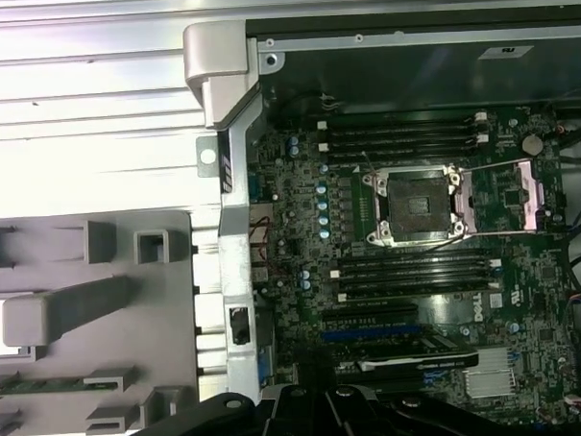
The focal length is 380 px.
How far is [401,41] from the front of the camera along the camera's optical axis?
0.702ft

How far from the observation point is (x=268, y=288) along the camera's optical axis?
0.353m

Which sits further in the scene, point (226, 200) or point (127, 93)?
point (127, 93)

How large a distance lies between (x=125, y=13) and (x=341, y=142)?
0.839ft

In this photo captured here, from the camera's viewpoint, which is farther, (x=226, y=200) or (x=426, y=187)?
(x=426, y=187)

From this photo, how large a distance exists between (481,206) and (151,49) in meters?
0.362

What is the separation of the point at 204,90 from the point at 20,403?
0.354 m

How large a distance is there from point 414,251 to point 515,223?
10.3cm

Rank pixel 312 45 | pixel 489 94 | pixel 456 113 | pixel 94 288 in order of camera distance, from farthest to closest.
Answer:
pixel 456 113 > pixel 489 94 > pixel 94 288 > pixel 312 45

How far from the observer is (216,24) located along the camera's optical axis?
211 mm

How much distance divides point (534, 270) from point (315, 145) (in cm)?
24.2

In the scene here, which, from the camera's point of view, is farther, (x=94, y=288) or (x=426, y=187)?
(x=426, y=187)

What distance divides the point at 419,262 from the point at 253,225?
16.1cm

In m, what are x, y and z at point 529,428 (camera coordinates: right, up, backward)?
(0.227, -0.200, -0.354)

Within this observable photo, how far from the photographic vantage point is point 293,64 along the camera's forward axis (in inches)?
9.25

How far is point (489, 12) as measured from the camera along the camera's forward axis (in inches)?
8.41

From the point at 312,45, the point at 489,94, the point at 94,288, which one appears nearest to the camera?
the point at 312,45

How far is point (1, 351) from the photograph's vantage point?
13.71 inches

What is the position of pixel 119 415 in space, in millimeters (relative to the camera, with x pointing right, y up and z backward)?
(-155, -179, -340)

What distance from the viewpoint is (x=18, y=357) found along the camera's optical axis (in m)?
0.349

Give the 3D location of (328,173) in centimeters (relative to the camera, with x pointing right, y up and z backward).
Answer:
(3.7, 4.2, -36.1)

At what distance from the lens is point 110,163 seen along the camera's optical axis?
0.375 meters

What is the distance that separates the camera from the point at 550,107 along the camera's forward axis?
1.204ft
